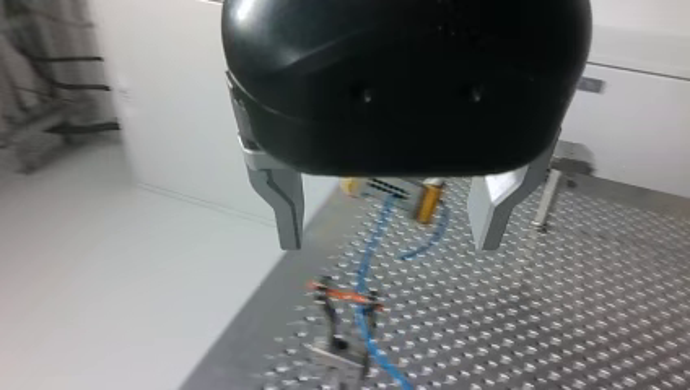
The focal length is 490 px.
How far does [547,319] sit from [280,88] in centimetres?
45.5

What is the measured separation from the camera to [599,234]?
0.588m

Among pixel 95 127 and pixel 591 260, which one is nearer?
pixel 591 260

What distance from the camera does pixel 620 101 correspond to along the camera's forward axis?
100.5 cm

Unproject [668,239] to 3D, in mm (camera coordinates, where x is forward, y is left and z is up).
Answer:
(588, -376, -35)

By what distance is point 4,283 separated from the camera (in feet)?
4.638

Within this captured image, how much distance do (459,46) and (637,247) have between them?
59.3cm

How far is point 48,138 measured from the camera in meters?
1.926

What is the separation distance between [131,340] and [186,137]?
649mm

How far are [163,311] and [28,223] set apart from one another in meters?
0.645

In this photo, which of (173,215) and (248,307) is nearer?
(248,307)

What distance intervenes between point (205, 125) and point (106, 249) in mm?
494

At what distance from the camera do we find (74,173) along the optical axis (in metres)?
1.866

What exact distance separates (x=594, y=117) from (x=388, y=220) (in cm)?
68.2

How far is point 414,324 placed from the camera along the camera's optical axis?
1.495ft

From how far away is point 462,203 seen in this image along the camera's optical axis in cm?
62.2

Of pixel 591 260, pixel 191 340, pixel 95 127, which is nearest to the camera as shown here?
pixel 591 260

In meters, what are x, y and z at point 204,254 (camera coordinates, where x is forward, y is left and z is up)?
(1.548, 0.458, -0.138)

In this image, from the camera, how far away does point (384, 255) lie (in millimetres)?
532

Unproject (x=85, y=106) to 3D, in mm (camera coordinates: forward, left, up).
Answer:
(1965, 1049, 412)

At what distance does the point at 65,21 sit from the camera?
1753 mm

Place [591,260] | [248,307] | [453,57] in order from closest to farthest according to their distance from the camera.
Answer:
[453,57]
[248,307]
[591,260]

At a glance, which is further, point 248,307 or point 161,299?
point 161,299
